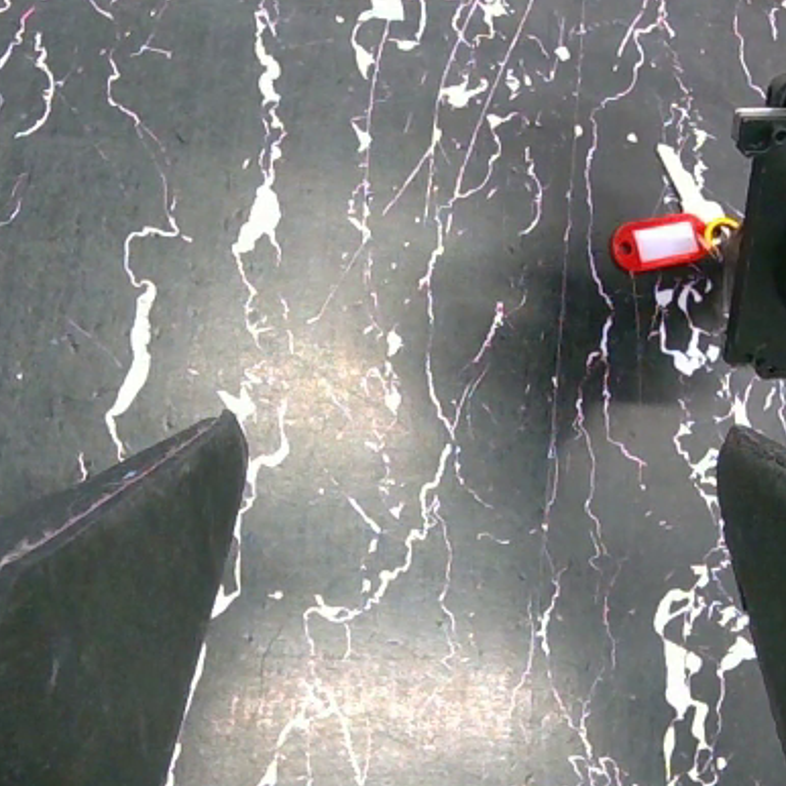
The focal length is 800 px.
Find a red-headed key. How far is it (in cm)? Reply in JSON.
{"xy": [660, 243], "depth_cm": 35.4}
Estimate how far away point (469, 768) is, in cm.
29.8
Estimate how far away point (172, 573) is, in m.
0.12
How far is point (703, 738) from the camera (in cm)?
33.1
